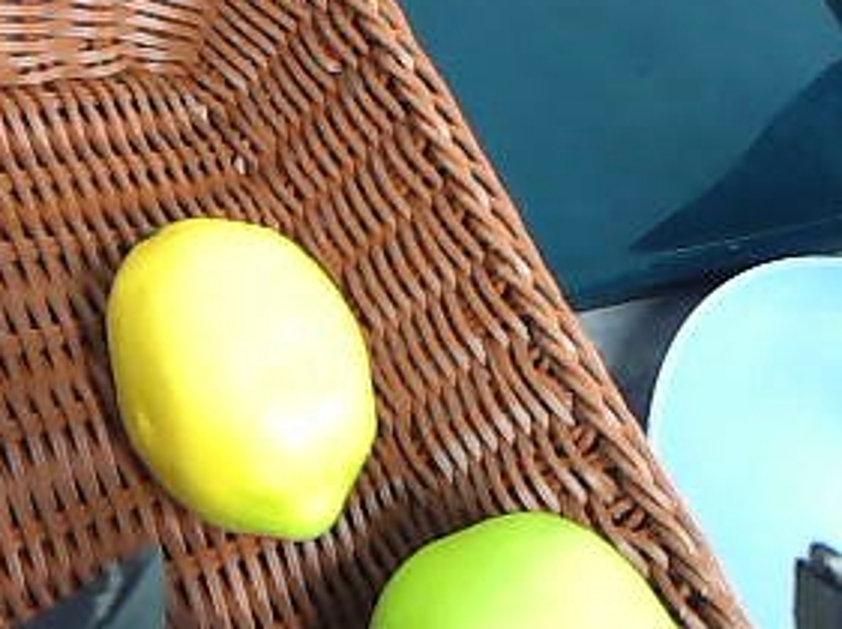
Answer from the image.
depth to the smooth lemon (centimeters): 29.0
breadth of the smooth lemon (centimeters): 5.7
